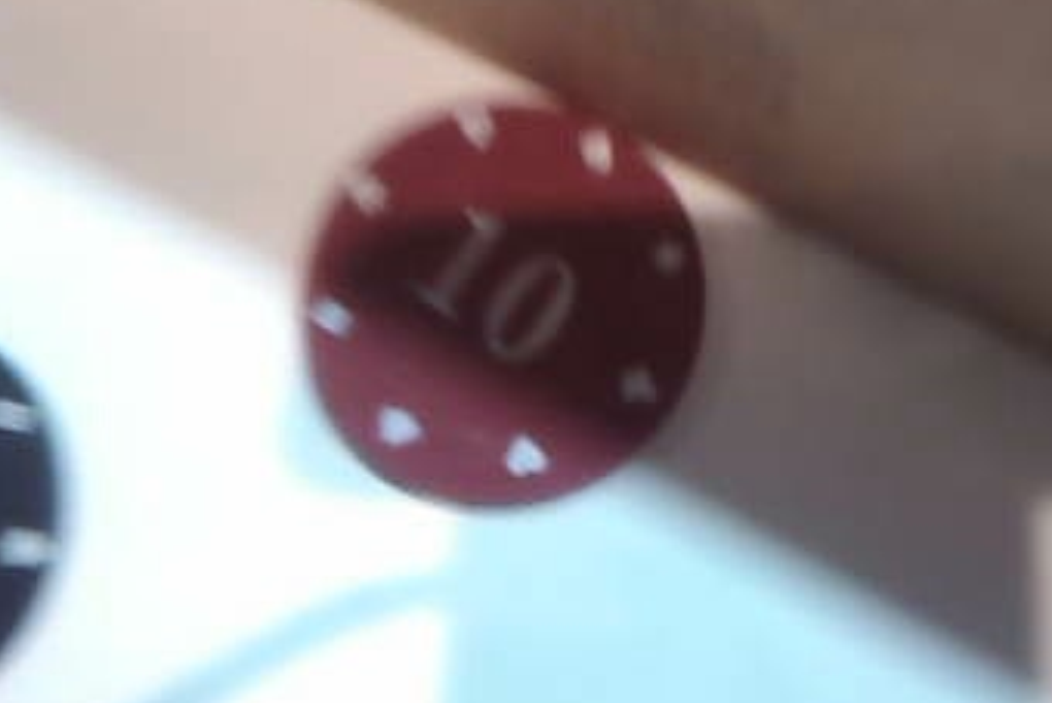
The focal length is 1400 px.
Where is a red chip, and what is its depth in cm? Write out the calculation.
Position in the image: (505, 298)
Endpoints: (304, 305), (707, 305)
Apparent size = 707 - 304 = 403 px
Real size: about 3.8 cm
Depth = focal length * real size / apparent size = 1400 * 3.8 / 403 = 13.2 cm
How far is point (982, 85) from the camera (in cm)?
8.7
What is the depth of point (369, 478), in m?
0.131
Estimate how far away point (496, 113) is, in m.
0.137
